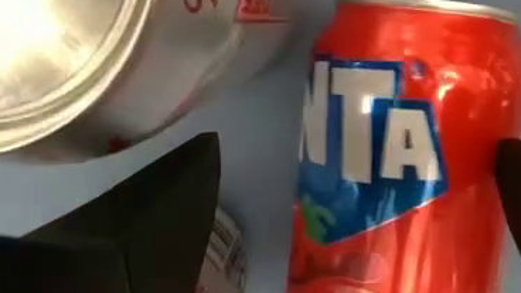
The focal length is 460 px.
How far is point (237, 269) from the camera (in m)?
0.155
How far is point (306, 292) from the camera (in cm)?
10.6
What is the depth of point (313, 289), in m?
0.104
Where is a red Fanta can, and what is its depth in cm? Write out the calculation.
Location: (407, 149)
Edges: (300, 160), (493, 178)
Apparent size = √((493 − 300)² + (178 − 160)²) = 194 px
Physical size ≈ 4.4 cm
Distance from the camera = focal length × physical size ÷ apparent size = 460 × 4.4 ÷ 194 = 10.4 cm
